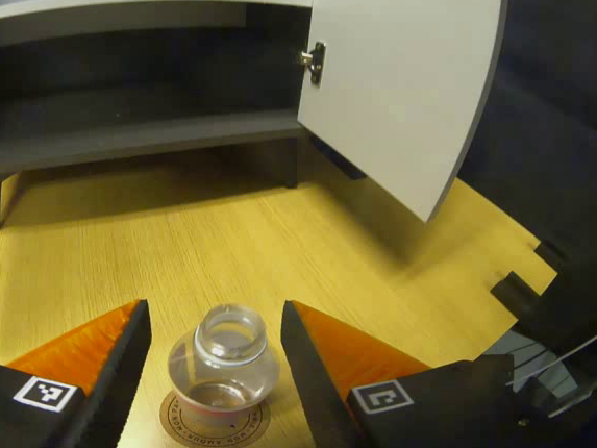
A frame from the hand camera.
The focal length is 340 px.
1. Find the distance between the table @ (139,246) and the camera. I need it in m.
Around 0.381 meters.
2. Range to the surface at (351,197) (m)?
Around 0.527 meters.
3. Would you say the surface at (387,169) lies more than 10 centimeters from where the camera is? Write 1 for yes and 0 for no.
1
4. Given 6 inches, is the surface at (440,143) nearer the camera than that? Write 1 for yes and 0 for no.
0
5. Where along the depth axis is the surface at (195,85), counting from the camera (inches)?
Around 20.3 inches.
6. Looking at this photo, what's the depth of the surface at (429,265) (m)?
Around 0.435 meters.
